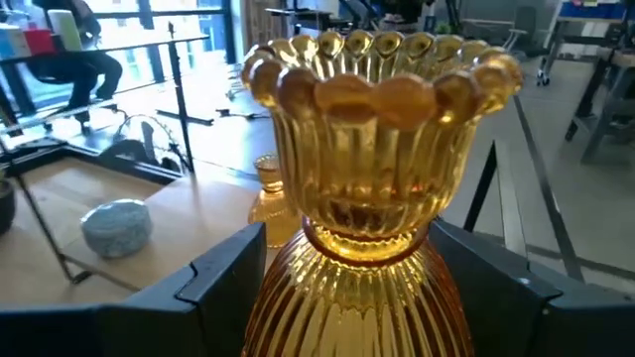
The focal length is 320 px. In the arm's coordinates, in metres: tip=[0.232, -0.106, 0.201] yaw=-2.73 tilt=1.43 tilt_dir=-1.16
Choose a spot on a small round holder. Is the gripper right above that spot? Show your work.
Small round holder: pixel (117, 223)
Spot straight below the gripper: below the picture
Error right in the picture: about -0.220 m
Error up in the picture: about 0.173 m
Picture right, in the arm's axes = (cos(yaw), sin(yaw)) = (cos(-2.73), sin(-2.73)) = (-0.916, -0.400)
Picture up, in the arm's axes = (-sin(yaw), cos(yaw)) = (0.400, -0.916)
Move = error right * picture right + error up * picture up = -0.220 * (-0.916, -0.400) + 0.173 * (0.400, -0.916) = (0.271, -0.070) m
New position = tip + move = (0.232, -0.106) + (0.271, -0.070) = (0.503, -0.176) m
Length of the move = sqrt(0.271^2 + (-0.070)^2) = 0.280 m
Lined up (within 0.02 m)? 0.280 >= 0.02, so no
